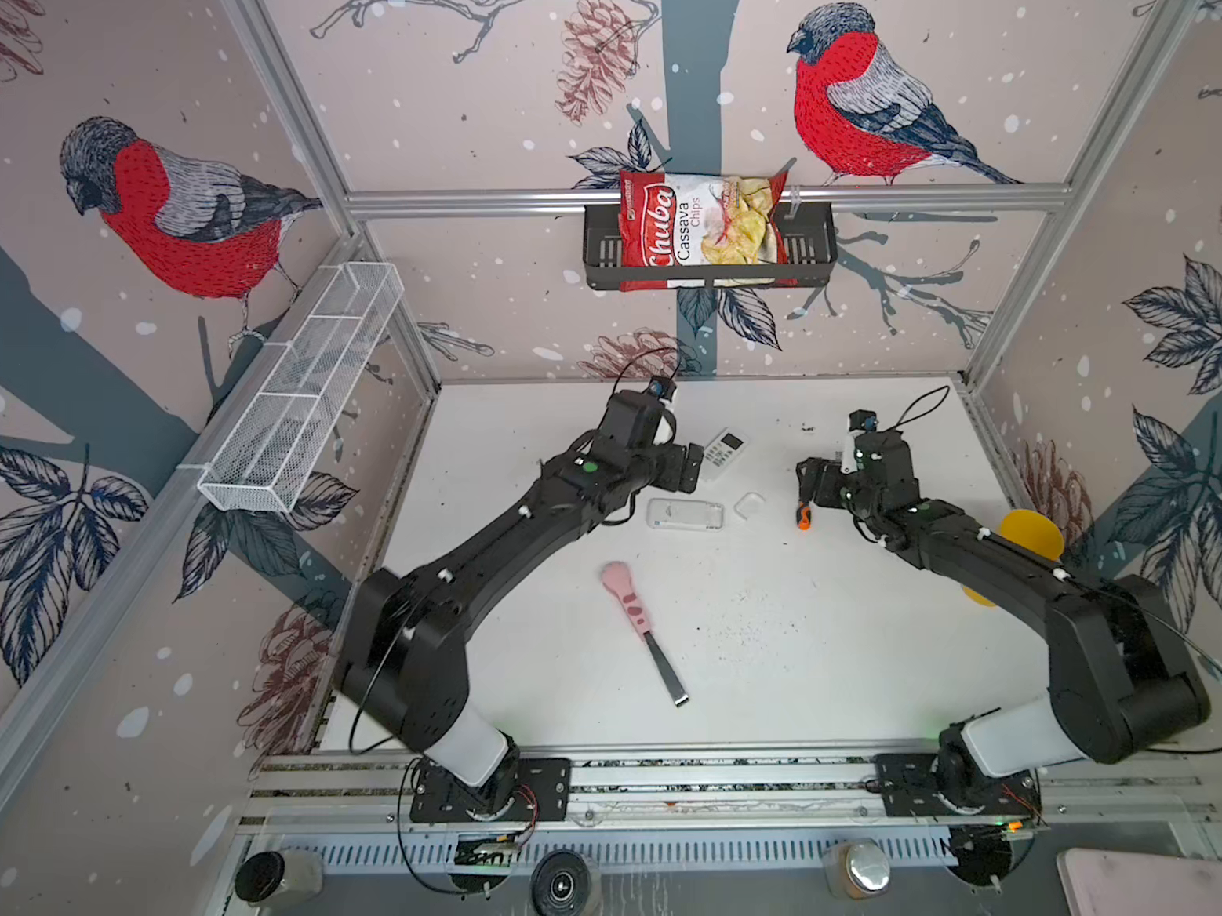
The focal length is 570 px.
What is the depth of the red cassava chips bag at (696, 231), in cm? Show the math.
Edges: (616, 231), (776, 231)
Actual size ≈ 25.0 cm
Apparent size = 776 - 616 = 160 px
Distance = focal length × actual size / apparent size = 570 × 25.0 / 160 = 89.1 cm
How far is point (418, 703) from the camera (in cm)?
43.0
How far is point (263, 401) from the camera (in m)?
0.731
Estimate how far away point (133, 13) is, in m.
0.683
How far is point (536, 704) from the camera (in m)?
0.836
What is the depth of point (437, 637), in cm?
42.4
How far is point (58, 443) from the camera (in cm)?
53.1
